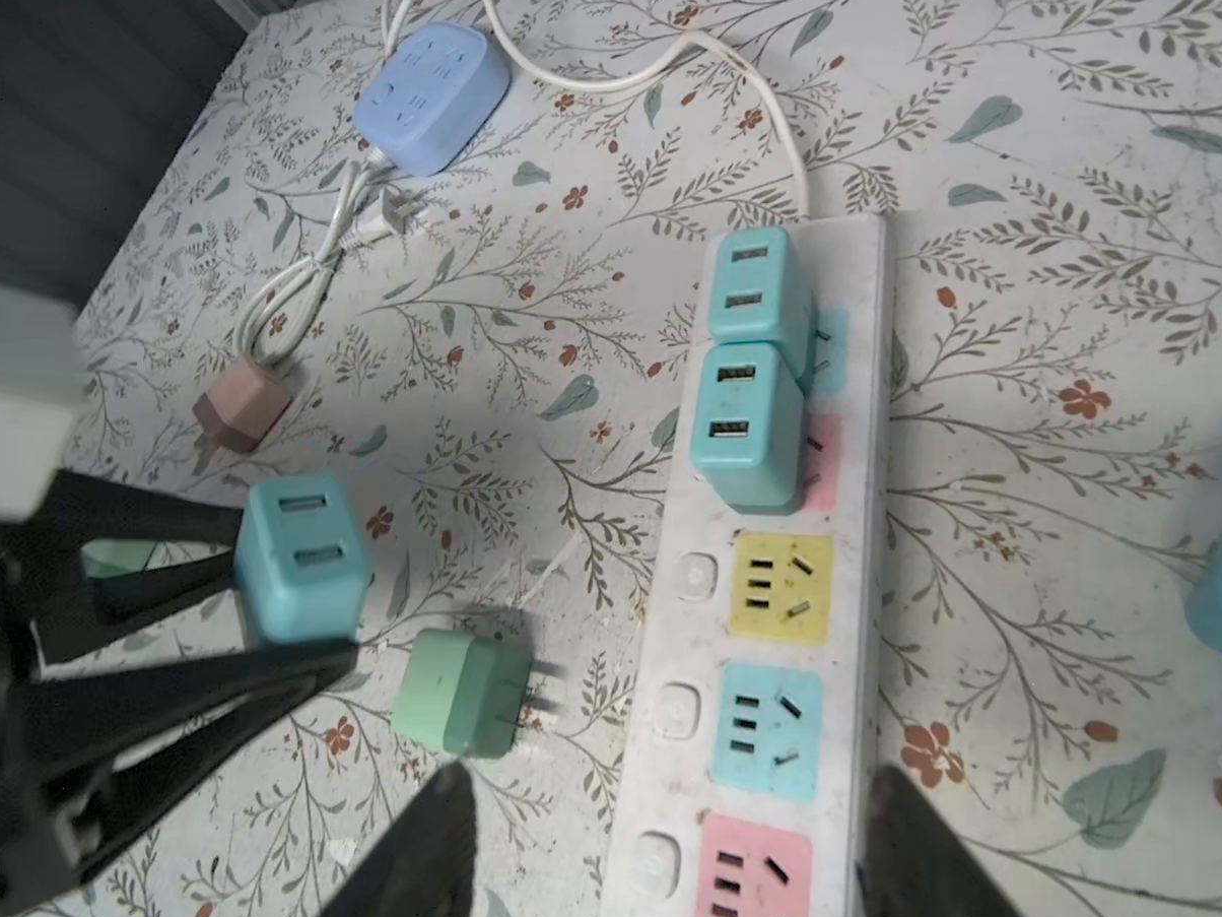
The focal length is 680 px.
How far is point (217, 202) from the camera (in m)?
0.583
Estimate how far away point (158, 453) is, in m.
0.469
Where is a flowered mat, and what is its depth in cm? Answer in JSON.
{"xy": [1101, 82], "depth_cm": 29.0}
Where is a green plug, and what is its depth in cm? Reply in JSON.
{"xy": [457, 694], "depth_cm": 26.9}
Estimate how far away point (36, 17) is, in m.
0.594
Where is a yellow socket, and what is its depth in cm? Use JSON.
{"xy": [782, 585], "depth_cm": 23.1}
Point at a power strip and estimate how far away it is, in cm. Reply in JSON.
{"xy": [858, 494], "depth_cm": 23.3}
